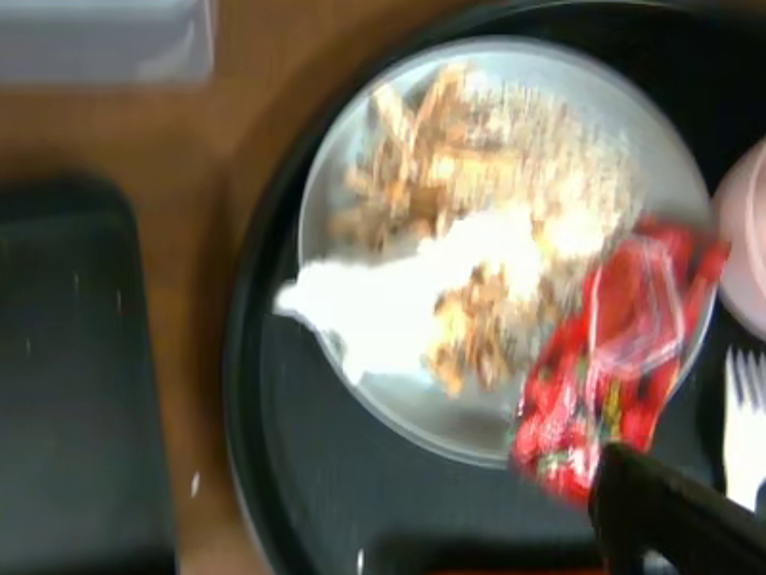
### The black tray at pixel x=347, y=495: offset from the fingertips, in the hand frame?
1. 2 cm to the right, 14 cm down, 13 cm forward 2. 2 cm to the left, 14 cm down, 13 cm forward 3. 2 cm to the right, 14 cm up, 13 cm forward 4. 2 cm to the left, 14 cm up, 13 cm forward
1.

